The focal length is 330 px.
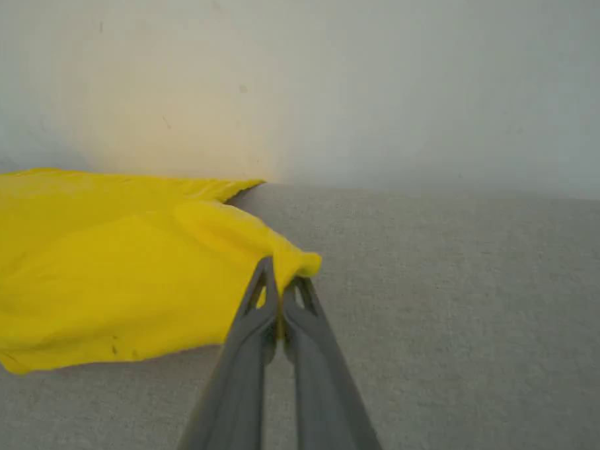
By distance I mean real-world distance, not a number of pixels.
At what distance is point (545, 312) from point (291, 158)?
0.336 metres

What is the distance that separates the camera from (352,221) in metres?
0.313

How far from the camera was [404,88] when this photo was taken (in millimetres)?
371

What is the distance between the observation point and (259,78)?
38.0cm

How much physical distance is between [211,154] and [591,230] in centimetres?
45.0

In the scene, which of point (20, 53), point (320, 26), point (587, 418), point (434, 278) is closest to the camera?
point (587, 418)

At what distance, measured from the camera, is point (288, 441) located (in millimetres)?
187

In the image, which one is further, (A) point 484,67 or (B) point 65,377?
(A) point 484,67

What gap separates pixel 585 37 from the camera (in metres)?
0.310

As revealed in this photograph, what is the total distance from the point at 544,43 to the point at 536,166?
166 mm

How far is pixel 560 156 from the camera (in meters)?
0.417

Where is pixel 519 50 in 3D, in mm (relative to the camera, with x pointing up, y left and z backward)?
(173, -218, -327)

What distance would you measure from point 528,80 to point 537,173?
0.473ft

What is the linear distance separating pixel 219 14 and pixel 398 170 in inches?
11.62

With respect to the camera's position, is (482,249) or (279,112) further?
(279,112)

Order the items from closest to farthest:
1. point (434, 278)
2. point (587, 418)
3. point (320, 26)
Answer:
point (587, 418) < point (434, 278) < point (320, 26)

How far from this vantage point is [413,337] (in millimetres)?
231

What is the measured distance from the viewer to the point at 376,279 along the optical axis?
0.265m

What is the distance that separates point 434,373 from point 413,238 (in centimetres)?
11.7

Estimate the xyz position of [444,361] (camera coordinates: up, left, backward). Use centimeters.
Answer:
(-9.0, -9.5, -21.9)

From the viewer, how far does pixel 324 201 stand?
33.7 cm

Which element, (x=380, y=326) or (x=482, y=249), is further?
(x=482, y=249)

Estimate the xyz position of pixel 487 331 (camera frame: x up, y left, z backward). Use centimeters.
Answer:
(-7.5, -13.1, -23.3)
